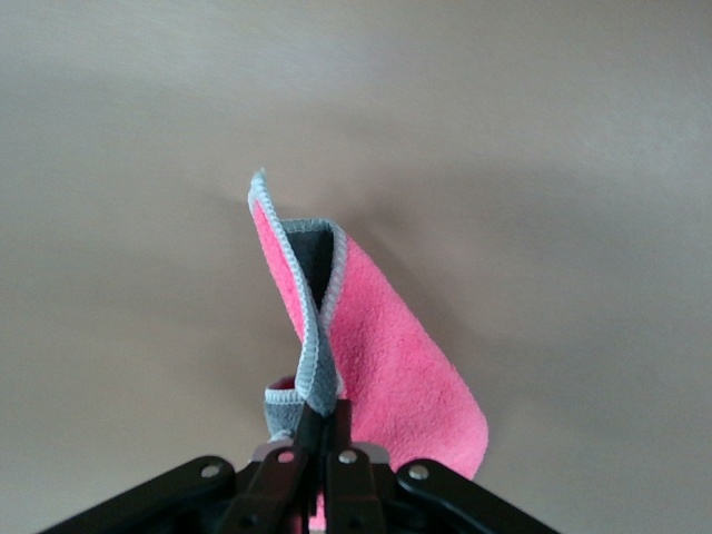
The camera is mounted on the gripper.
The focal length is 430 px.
distance from camera to the point at (162,235) (meters) = 0.243
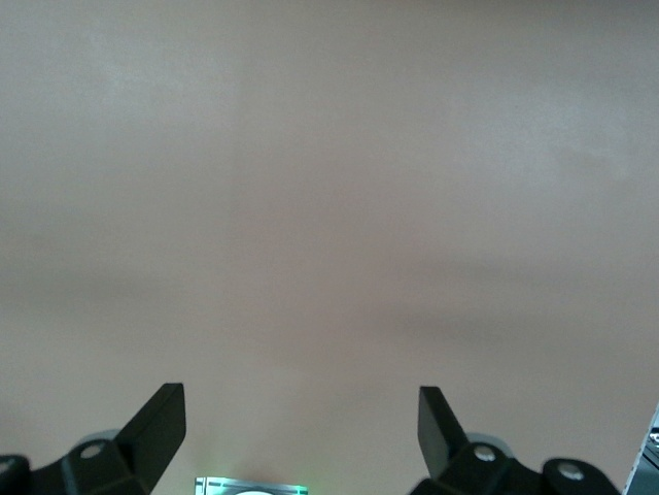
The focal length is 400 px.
distance from camera to the point at (78,186) (meters) = 0.565
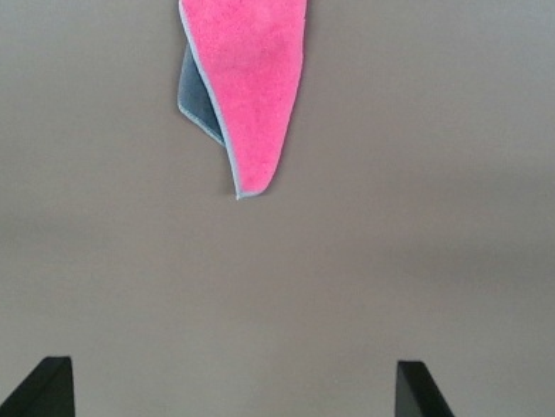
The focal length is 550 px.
distance from camera to the point at (9,170) (meters) = 0.593
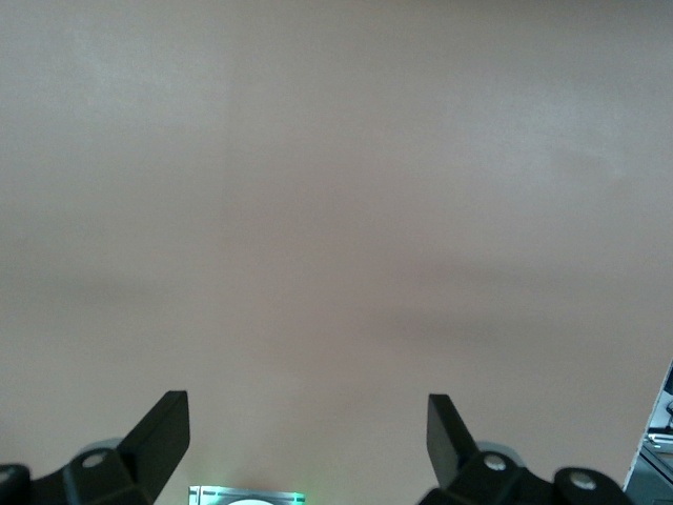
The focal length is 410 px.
distance from camera to the point at (365,479) (meters) = 0.697
